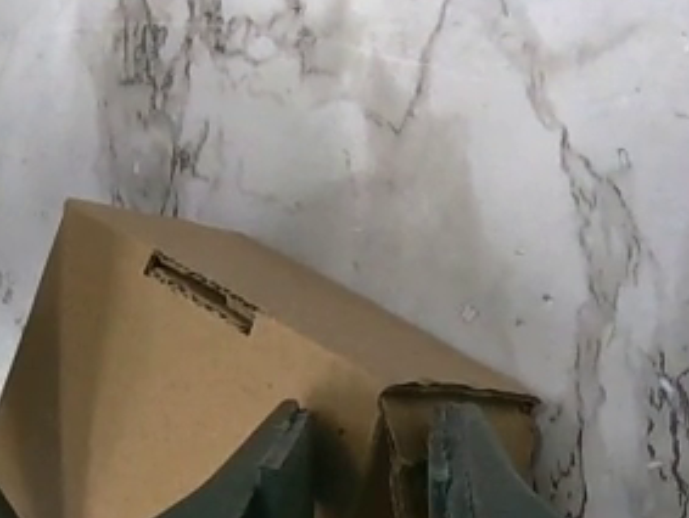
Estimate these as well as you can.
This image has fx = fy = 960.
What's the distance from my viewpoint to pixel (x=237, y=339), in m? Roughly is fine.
0.16 m
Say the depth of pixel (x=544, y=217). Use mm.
188 mm
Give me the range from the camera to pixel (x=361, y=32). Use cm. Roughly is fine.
22 cm
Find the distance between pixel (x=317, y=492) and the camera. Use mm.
143 mm
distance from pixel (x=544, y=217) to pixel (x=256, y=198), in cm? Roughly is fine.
8 cm
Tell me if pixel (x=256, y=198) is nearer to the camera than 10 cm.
No
